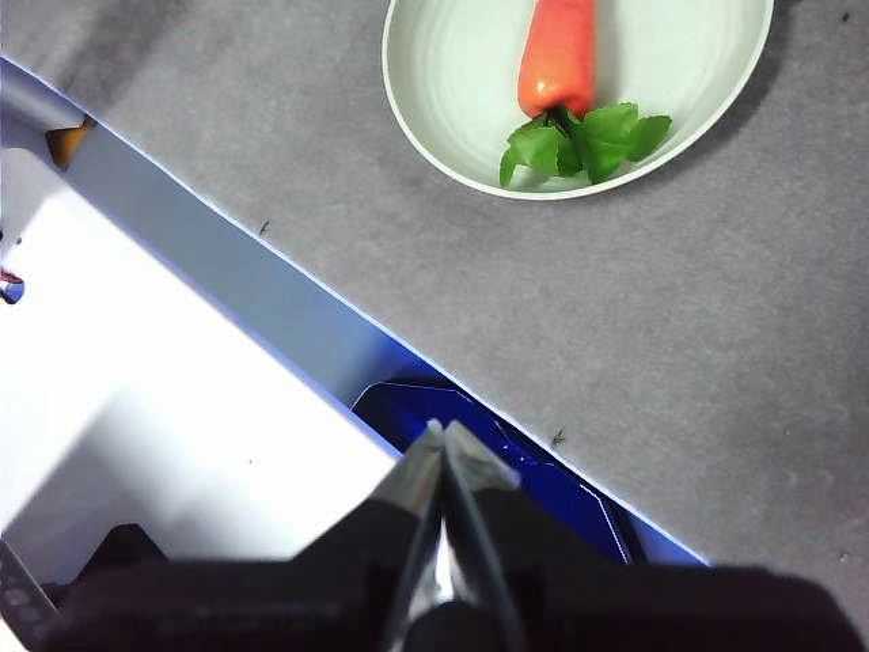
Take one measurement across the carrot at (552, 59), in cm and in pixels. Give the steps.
True size ≈ 3.5 cm
Endpoints: (523, 59), (594, 59)
Apparent size = 594 - 523 = 71 px
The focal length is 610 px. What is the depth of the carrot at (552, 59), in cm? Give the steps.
Distance from the camera = focal length × true size / apparent size = 610 × 3.5 / 71 = 30.1 cm
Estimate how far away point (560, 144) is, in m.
0.300
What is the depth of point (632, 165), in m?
0.304
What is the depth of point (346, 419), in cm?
34.9
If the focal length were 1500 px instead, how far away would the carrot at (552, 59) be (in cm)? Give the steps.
Distance from the camera = focal length × true size / apparent size = 1500 × 3.5 / 71 = 73.9 cm
